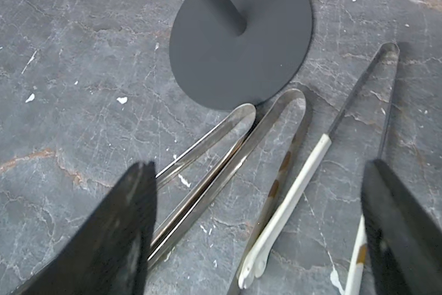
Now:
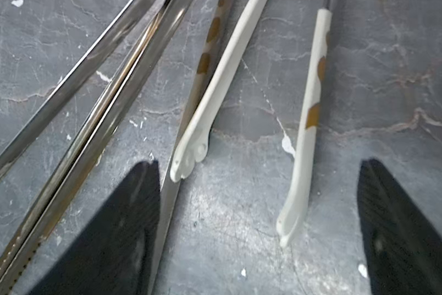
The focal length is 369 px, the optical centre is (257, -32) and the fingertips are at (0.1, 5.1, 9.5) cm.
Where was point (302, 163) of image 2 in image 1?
[350, 294]
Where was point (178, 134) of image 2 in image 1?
[245, 248]
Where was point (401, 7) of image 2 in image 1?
[438, 177]
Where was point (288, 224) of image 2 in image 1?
out of view
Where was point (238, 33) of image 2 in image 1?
[306, 170]
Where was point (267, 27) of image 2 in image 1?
[327, 168]
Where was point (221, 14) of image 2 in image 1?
[292, 149]
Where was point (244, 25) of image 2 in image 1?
[312, 163]
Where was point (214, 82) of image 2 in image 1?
[282, 208]
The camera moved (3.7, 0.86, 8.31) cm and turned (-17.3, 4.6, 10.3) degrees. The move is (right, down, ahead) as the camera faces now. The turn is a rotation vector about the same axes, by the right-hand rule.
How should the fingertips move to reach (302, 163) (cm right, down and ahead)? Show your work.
In image 1: (350, 294)
Lens distortion: small, but non-square pixels can throw off triangulation
Depth ≈ 16.3 cm
Right of the camera ≈ 2.0 cm
Down from the camera ≈ 8.0 cm
Offset = (right, down, depth) - fingertips = (2.0, 8.0, 16.3) - (0.1, 5.1, 9.5) = (1.9, 2.9, 6.8) cm
Would the fingertips close on that exact spot? no
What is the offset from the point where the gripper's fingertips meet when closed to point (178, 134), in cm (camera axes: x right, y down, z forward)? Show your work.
In image 1: (245, 248)
Lens distortion: small
With the camera's turn undone = (245, 248) rotated by (17.3, -4.6, -10.3) degrees = (253, 103)
Shift in x = 253 - 178 = 75 px
Pixels from centre = 253 - 257 = -4 px
Depth = (focal length × move right - pixels from centre × move ahead) / shift = (369 × 3.7 - (-4) × 8.31) / 75 = (1365.3 - (-33.24)) / 75 = 1398.54 / 75 = 18.6 cm
Right of the camera ≈ -4.0 cm
Down from the camera ≈ 7.8 cm
Offset = (right, down, depth) - fingertips = (-4.0, 7.8, 18.6) - (0.1, 5.1, 9.5) = (-4.1, 2.7, 9.1) cm
Would the fingertips close on that exact spot? no
